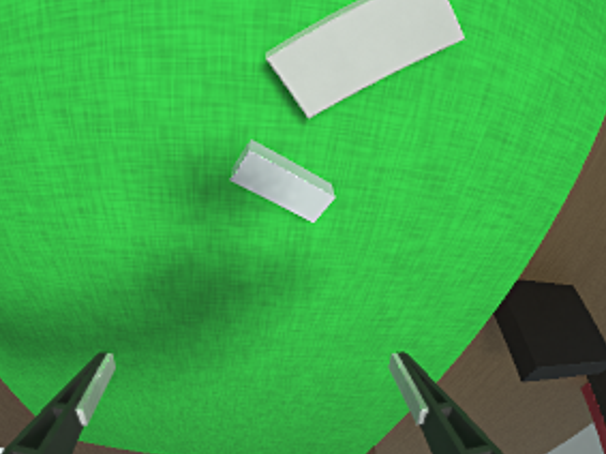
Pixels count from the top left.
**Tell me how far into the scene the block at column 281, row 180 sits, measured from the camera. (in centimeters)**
28.3cm

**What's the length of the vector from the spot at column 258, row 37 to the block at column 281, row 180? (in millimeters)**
111mm

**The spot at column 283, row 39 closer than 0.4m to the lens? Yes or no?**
yes

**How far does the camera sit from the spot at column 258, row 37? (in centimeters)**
23.5cm

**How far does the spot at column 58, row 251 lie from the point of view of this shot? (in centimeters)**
33.2cm

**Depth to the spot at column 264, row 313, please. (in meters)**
0.412m

